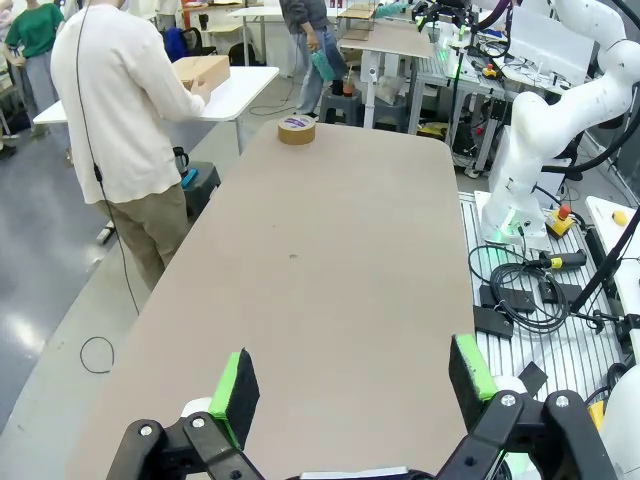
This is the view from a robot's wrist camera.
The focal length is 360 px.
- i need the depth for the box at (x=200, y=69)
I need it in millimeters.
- The depth is 1296 millimeters.
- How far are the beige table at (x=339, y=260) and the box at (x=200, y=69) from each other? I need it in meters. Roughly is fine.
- Straight line: 1.07 meters.
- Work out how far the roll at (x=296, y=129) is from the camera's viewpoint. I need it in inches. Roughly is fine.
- Maybe 40 inches.
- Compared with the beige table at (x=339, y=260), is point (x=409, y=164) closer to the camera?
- nope
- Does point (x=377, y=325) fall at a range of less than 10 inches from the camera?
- nope
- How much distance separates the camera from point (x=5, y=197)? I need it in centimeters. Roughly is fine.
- It's about 236 centimeters away.
